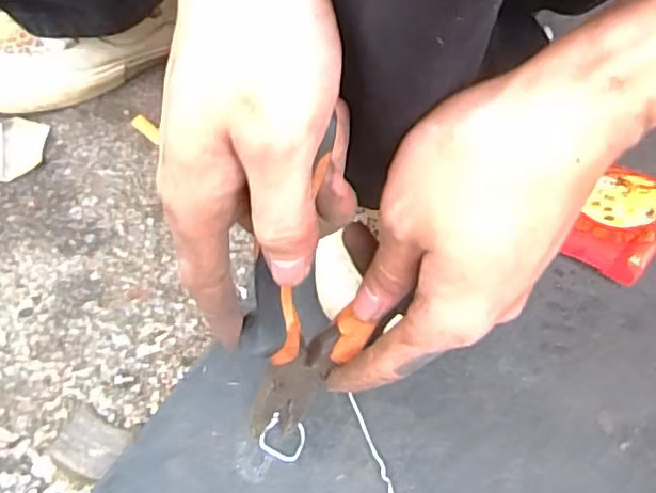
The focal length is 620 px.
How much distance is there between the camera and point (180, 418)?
0.322 m

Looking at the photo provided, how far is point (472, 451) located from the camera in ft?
1.032

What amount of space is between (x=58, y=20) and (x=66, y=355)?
228mm

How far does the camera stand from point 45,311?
383mm

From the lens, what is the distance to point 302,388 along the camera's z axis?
27.4 centimetres

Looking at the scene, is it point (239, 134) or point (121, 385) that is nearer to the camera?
point (239, 134)

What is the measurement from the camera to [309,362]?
26.7cm

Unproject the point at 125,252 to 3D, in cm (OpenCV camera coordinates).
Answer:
(-13.3, 0.4, 40.9)

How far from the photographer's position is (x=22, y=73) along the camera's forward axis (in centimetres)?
45.9

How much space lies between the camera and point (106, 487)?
11.96 inches

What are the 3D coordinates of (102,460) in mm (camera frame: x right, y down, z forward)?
(-115, 109, 325)

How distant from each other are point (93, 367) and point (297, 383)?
151 mm

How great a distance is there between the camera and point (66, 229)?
1.374 feet

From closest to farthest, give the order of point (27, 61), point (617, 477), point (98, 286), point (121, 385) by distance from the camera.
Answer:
1. point (617, 477)
2. point (121, 385)
3. point (98, 286)
4. point (27, 61)

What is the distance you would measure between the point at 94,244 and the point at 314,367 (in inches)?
8.35

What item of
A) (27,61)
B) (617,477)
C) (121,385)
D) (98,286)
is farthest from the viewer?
(27,61)

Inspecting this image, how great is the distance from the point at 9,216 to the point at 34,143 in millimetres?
65

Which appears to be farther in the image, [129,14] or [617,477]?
[129,14]

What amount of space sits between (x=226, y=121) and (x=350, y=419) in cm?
19.6

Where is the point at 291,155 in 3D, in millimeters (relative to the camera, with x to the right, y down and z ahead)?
(-10, -26, 178)

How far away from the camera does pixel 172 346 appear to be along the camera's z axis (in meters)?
0.369

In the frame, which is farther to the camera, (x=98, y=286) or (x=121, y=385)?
(x=98, y=286)

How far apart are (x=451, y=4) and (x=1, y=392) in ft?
1.066
